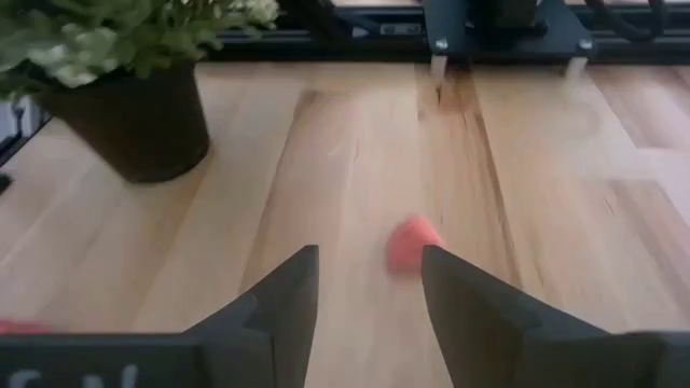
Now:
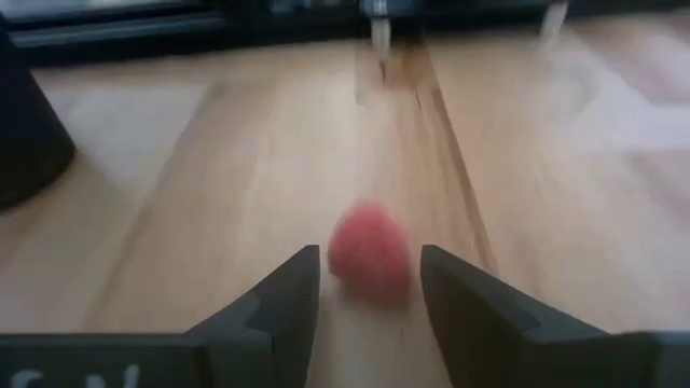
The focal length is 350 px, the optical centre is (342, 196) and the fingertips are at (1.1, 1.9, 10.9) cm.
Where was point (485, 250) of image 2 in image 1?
[509, 246]
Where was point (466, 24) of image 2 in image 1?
[506, 61]
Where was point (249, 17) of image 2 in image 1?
[333, 39]
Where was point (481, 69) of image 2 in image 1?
[514, 102]
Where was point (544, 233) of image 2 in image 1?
[550, 235]
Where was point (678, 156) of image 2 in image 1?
[650, 185]
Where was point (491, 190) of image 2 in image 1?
[515, 200]
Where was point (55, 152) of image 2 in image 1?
[203, 140]
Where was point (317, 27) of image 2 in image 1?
[386, 51]
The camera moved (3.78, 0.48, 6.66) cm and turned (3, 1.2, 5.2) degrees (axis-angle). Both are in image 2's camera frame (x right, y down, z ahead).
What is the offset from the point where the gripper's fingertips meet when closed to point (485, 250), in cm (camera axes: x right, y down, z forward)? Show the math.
In image 1: (509, 246)
Lens distortion: small
With the camera's turn undone = (509, 246) rotated by (-3, -1.2, -5.2) degrees = (506, 249)
Disparity in x = 506 − 485 = 21 px
Pixels from centre = 506 − 342 = 164 px
Depth = (focal length × move right − pixels from centre × move ahead) ÷ disparity = (350 × 3.78 − 164 × 6.66) ÷ 21 = (1323 − 1092.24) ÷ 21 = 230.76 ÷ 21 = 11.0 cm
Right of the camera = (x − centre x) × depth ÷ focal length = (485 − 342) × 11.0 ÷ 350 = 4.5 cm
Down from the camera = (y − centre y) × depth ÷ focal length = (250 − 196) × 11.0 ÷ 350 = 1.7 cm
Offset = (right, down, depth) − fingertips = (4.5, 1.7, 11.0) − (1.1, 1.9, 10.9) = (3.4, -0.2, 0.1) cm
Between the fingers? maybe
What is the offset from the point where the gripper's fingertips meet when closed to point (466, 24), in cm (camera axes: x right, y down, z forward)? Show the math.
In image 1: (506, 61)
Lens distortion: small
With the camera's turn undone = (506, 61) rotated by (-3, -1.2, -5.2) degrees = (482, 69)
Disparity in y = 69 − 24 = 45 px
Pixels from centre = 69 − 196 = -127 px
Depth = (focal length × move down − pixels from centre × move ahead) ÷ disparity = (350 × 0.48 − (-127) × 6.66) ÷ 45 = (168 − (-845.82)) ÷ 45 = 1013.82 ÷ 45 = 22.5 cm
Right of the camera = (x − centre x) × depth ÷ focal length = (466 − 342) × 22.5 ÷ 350 = 8.0 cm
Down from the camera = (y − centre y) × depth ÷ focal length = (24 − 196) × 22.5 ÷ 350 = -11.1 cm
Offset = (right, down, depth) − fingertips = (8.0, -11.1, 22.5) − (1.1, 1.9, 10.9) = (6.9, -13.0, 11.6) cm
Between the fingers? no
